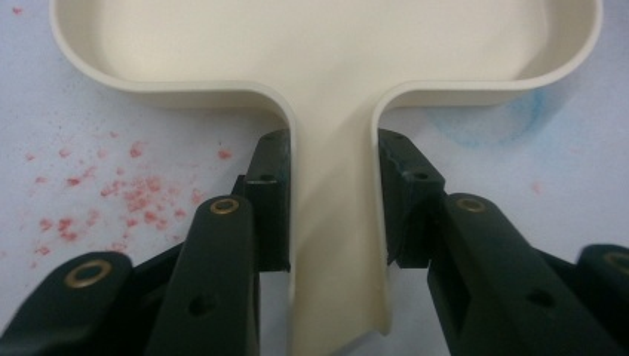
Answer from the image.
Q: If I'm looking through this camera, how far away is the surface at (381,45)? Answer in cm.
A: 11.1
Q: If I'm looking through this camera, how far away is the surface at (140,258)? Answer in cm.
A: 11.2
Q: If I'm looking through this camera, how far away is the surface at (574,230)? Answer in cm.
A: 11.3
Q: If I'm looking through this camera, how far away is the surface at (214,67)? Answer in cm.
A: 11.0
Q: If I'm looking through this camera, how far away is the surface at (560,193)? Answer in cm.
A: 11.5
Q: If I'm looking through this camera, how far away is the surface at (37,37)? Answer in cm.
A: 12.5
